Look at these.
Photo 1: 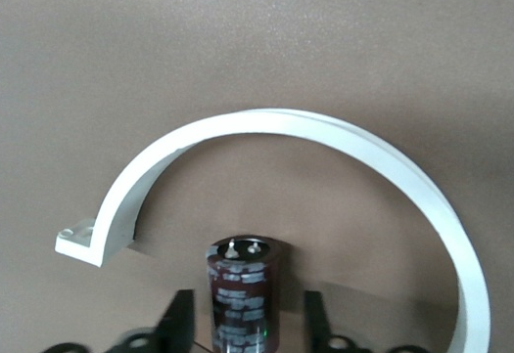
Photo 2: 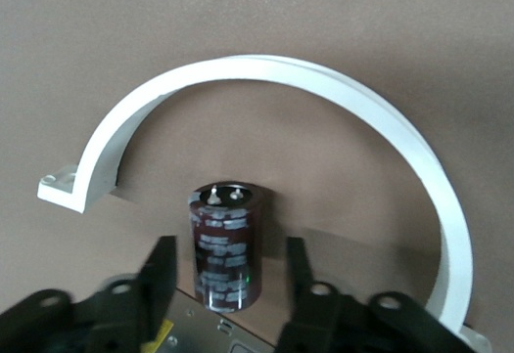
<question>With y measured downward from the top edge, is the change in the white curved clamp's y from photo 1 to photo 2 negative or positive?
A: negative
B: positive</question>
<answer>A: negative</answer>
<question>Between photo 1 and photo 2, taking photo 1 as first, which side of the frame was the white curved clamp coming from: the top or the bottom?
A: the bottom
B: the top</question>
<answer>A: the bottom</answer>
